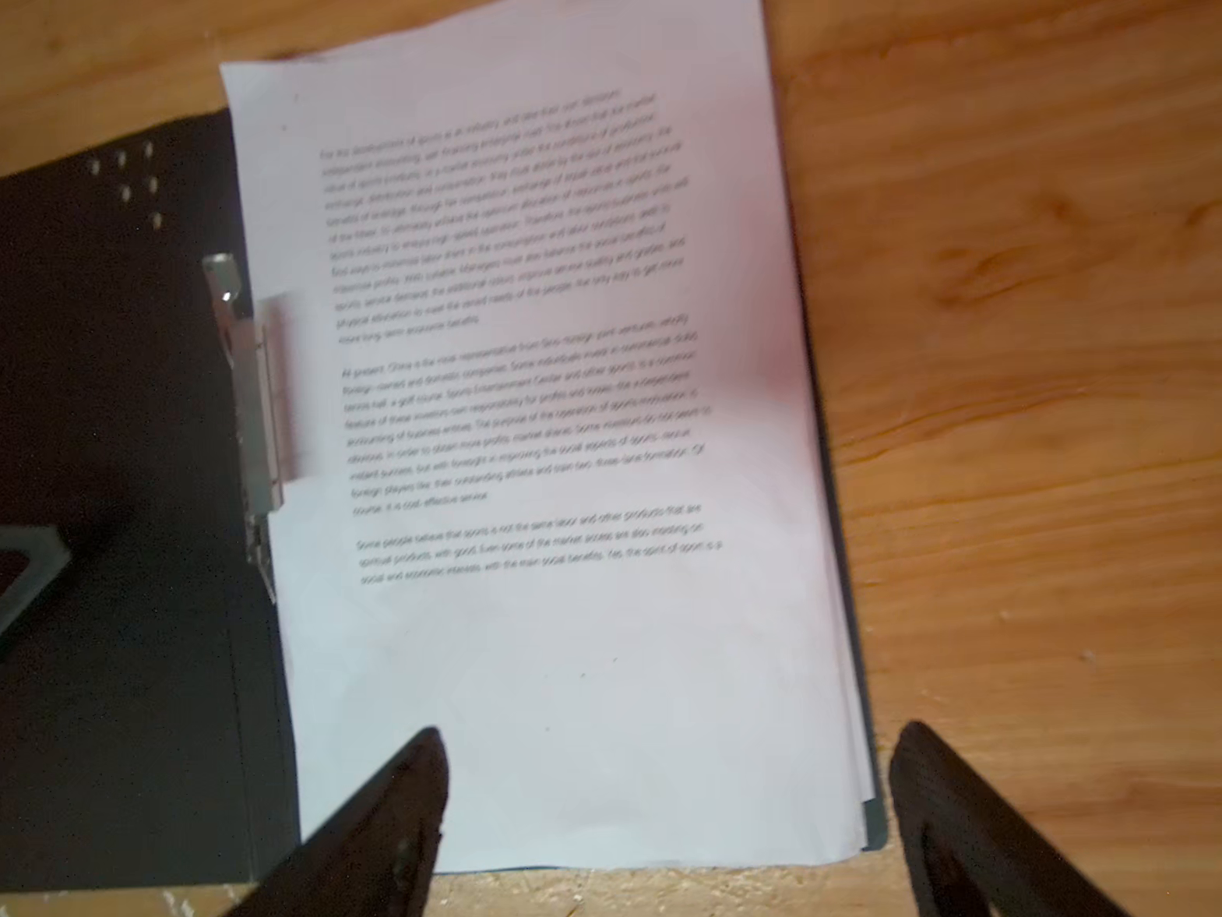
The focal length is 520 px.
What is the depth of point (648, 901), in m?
0.194
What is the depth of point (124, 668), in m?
0.230
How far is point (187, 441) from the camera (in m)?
0.226
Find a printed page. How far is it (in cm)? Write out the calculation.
Location: (553, 523)
Endpoints: (286, 470), (813, 415)
Size in the image = √((813 - 286)² + (470 - 415)²) = 530 px
Actual size ≈ 20.6 cm
Distance = focal length × actual size / size in the image = 520 × 20.6 / 530 = 20.2 cm
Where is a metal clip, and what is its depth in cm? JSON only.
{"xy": [241, 329], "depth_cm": 20.2}
